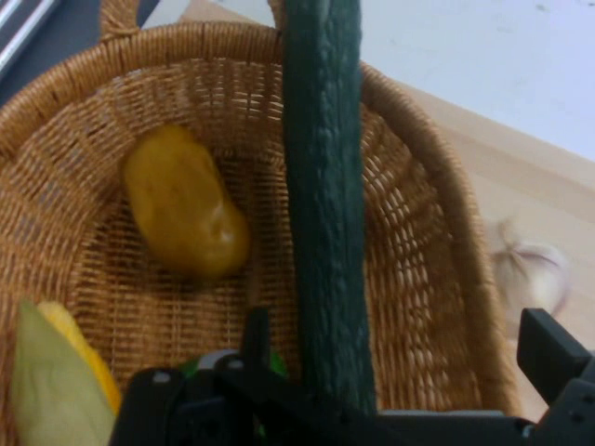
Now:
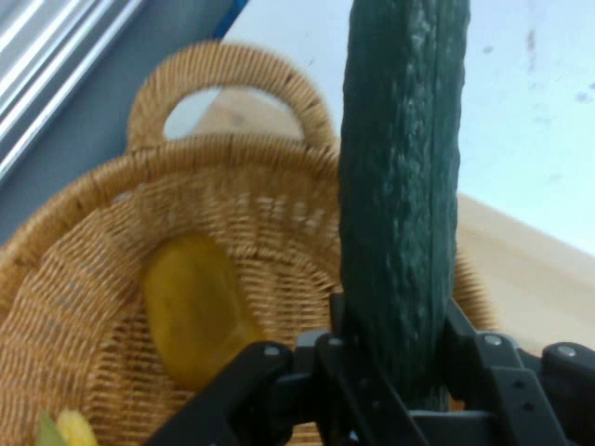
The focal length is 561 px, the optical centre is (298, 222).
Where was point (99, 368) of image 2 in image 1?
[83, 266]
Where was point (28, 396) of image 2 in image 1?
[11, 291]
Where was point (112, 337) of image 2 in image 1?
[94, 237]
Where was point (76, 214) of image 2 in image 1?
[52, 105]
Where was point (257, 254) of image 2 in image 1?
[236, 155]
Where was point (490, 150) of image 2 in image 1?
[457, 54]
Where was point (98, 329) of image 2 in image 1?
[79, 229]
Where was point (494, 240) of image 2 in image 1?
[463, 137]
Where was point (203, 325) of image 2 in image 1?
[185, 208]
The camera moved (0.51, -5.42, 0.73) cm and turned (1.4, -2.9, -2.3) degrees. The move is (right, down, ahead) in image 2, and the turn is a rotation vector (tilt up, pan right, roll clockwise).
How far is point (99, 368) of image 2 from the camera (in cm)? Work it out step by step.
In image 1: (83, 266)
Lens distortion: small
Corrected for the turn = (83, 266) rotated by (-1.4, 2.9, 2.3) degrees = (113, 271)
Disparity in y = 271 - 368 = -97 px
Pixels from centre = 271 - 222 = 49 px
Depth = (focal length * move down - pixels from centre * move ahead) / disparity = (561 * (-5.42) - 49 * 0.73) / (-97) = (-3040.62 - 35.77) / (-97) = -3076.39 / (-97) = 31.7 cm
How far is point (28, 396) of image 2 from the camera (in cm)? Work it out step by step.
In image 1: (11, 291)
Lens distortion: small
Corrected for the turn = (11, 291) rotated by (-1.4, 2.9, 2.3) degrees = (42, 292)
Disparity in y = 292 - 396 = -104 px
Pixels from centre = 292 - 222 = 70 px
Depth = (focal length * move down - pixels from centre * move ahead) / disparity = (561 * (-5.42) - 70 * 0.73) / (-104) = (-3040.62 - 51.1) / (-104) = -3091.72 / (-104) = 29.7 cm
